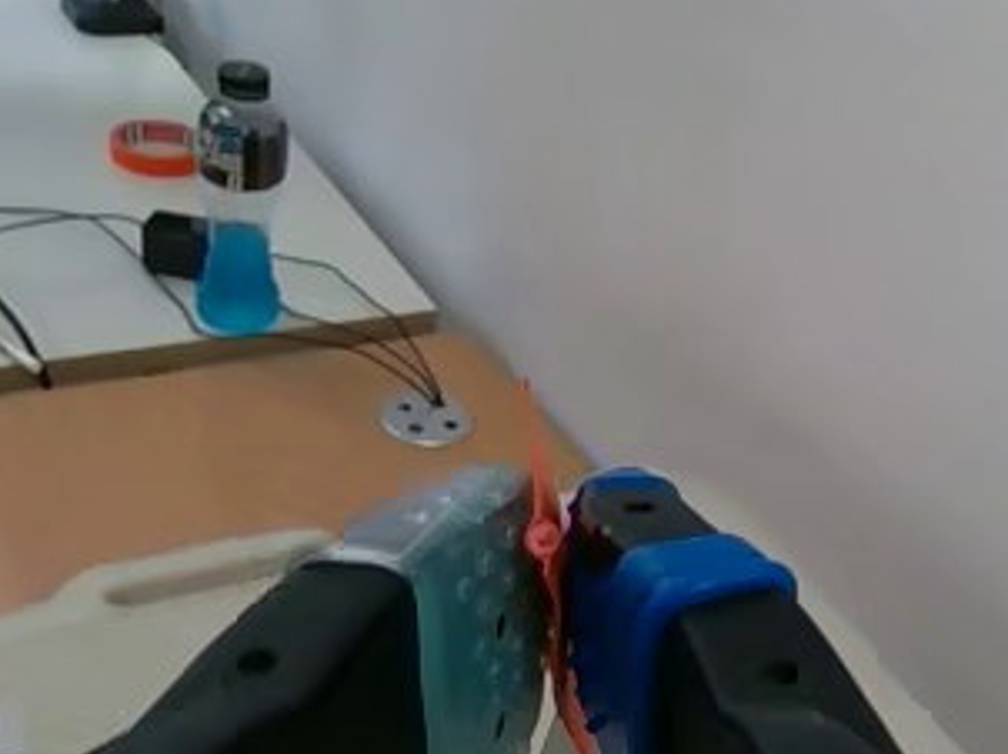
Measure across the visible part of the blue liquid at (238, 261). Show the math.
Physical size ≈ 9.2 cm
Edge pixels: (238, 221), (238, 331)
Size in pixels = 331 - 221 = 110 px
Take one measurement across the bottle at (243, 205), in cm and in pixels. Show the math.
Physical size ≈ 22.7 cm
Edge pixels: (243, 61), (243, 331)
Size in pixels = 331 - 61 = 270 px
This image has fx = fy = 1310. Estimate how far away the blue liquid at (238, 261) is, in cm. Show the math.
Distance = focal length × physical size / size in pixels = 1310 × 9.2 / 110 = 109.6 cm
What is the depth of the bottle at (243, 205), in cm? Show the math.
Distance = focal length × physical size / size in pixels = 1310 × 22.7 / 270 = 110.1 cm
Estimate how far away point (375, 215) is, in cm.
131.9
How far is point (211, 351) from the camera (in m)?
1.090
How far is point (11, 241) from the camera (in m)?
1.136
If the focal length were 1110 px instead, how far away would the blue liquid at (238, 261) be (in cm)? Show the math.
Distance = focal length × physical size / size in pixels = 1110 × 9.2 / 110 = 92.8 cm
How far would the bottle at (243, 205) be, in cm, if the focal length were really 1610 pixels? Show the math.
Distance = focal length × physical size / size in pixels = 1610 × 22.7 / 270 = 135.4 cm
